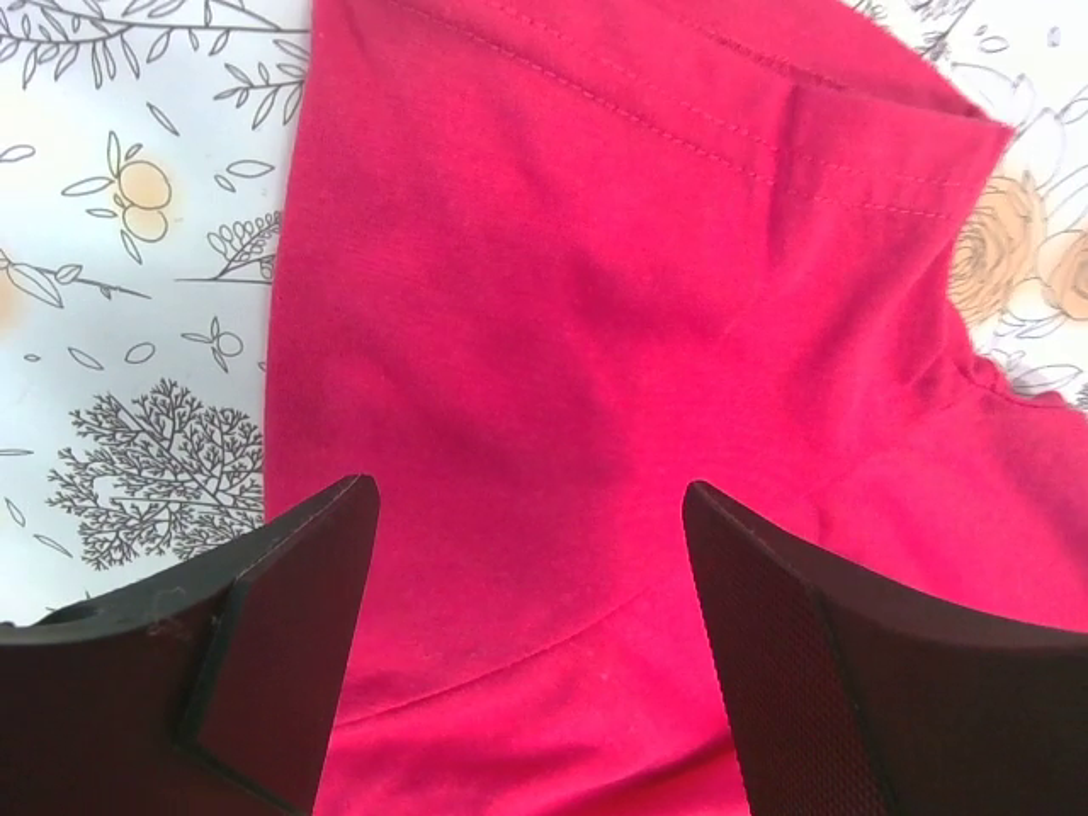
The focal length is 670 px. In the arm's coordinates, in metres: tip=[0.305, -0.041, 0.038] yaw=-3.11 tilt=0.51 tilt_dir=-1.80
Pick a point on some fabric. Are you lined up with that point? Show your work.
Fabric: at (614, 254)
Going straight down, the gripper lands at: (512, 452)
Error right in the image ≈ 0.024 m
Error up in the image ≈ 0.049 m
Image right, in the arm's axes = (cos(yaw), sin(yaw)) = (cos(-3.11), sin(-3.11)) = (-1.000, -0.032)
Image up, in the arm's axes = (-sin(yaw), cos(yaw)) = (0.032, -1.000)
Move = error right × image right + error up × image up = 0.024 × (-1.000, -0.032) + 0.049 × (0.032, -1.000) = (-0.022, -0.050) m
Target = tip + move = (0.305, -0.041) + (-0.022, -0.050) = (0.283, -0.091) m
Distance to move = √((-0.022)² + (-0.050)²) = 0.055 m
Lined up (within 0.02 m)? 0.055 ≥ 0.02, so no
